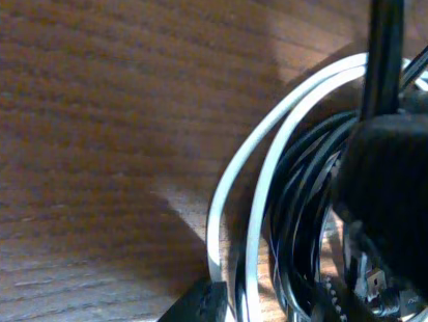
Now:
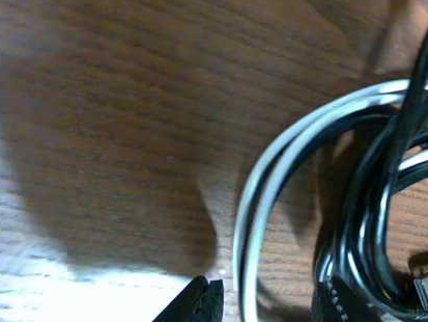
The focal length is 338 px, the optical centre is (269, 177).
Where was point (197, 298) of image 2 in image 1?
on the gripper
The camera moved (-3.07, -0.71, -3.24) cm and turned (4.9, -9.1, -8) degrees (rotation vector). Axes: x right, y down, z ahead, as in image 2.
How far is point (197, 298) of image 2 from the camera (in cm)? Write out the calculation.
Same point in image 1: it moves with the camera, so can't triangulate
Depth by eye ≈ 7.9 cm
